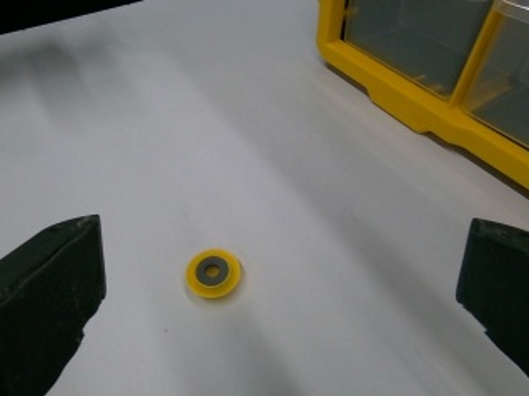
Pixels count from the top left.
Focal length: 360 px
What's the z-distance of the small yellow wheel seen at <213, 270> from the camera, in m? 0.201
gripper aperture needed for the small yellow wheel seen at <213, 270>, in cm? 2.9
